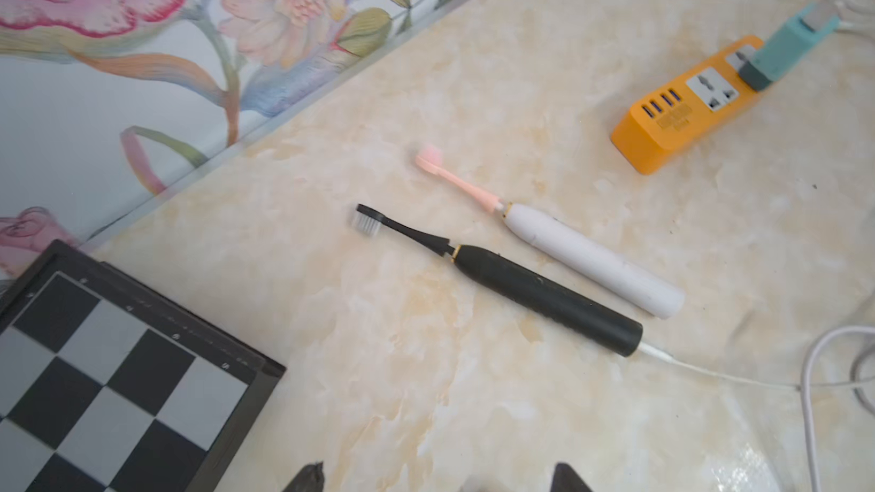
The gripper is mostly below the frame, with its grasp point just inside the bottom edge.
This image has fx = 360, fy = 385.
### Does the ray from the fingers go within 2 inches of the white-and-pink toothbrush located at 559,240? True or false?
false

